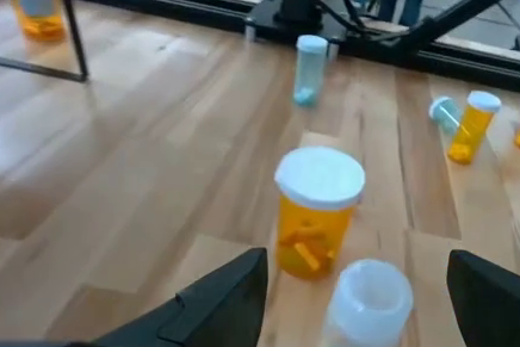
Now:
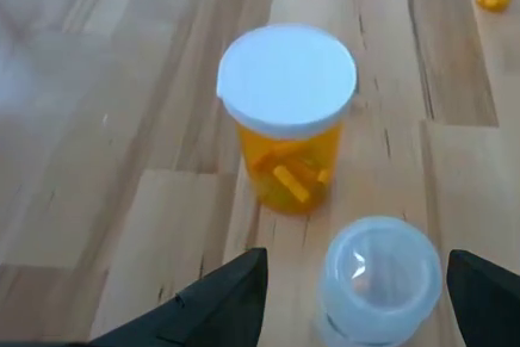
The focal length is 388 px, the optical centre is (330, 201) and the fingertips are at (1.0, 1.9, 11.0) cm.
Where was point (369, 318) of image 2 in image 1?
[366, 318]
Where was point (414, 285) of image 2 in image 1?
[396, 300]
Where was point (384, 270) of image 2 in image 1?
[376, 289]
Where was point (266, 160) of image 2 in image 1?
[290, 238]
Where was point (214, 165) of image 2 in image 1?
[249, 239]
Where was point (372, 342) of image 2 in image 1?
[368, 343]
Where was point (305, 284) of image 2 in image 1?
[310, 331]
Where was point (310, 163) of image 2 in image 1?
[322, 244]
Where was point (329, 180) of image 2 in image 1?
[335, 258]
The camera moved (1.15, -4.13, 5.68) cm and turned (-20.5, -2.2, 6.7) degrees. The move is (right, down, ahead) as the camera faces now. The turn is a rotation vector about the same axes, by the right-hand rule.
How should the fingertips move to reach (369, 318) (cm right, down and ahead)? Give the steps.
Same point in image 1: (366, 318)
Lens distortion: small
Without the rotation = (366, 318) rotated by (20.5, 2.2, -6.7) degrees = (384, 171)
Disparity in y = 171 - 318 = -147 px
Pixels from centre = 171 - 201 = -30 px
Depth = (focal length × move down - pixels from centre × move ahead) / disparity = (388 × (-4.13) - (-30) × 5.68) / (-147) = (-1602.44 - (-170.4)) / (-147) = -1432.04 / (-147) = 9.7 cm
Right of the camera = (x - centre x) × depth / focal length = (369 - 330) × 9.7 / 388 = 1.0 cm
Down from the camera = (y - centre y) × depth / focal length = (318 - 201) × 9.7 / 388 = 2.9 cm
From the fingertips = (right, down, depth) - fingertips = (1.0, 2.9, 9.7) - (1.0, 1.9, 11.0) = (0.0, 1.0, -1.3) cm
Between the fingers? yes
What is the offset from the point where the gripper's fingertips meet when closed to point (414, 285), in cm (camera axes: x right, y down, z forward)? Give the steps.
Same point in image 1: (396, 300)
Lens distortion: small
Without the rotation = (396, 300) rotated by (20.5, 2.2, -6.7) degrees = (413, 150)
Disparity in y = 150 - 285 = -135 px
Pixels from centre = 150 - 201 = -51 px
Depth = (focal length × move down - pixels from centre × move ahead) / disparity = (388 × (-4.13) - (-51) × 5.68) / (-135) = (-1602.44 - (-289.68)) / (-135) = -1312.76 / (-135) = 9.7 cm
Right of the camera = (x - centre x) × depth / focal length = (414 - 330) × 9.7 / 388 = 2.1 cm
Down from the camera = (y - centre y) × depth / focal length = (285 - 201) × 9.7 / 388 = 2.1 cm
From the fingertips = (right, down, depth) - fingertips = (2.1, 2.1, 9.7) - (1.0, 1.9, 11.0) = (1.1, 0.2, -1.3) cm
Between the fingers? yes
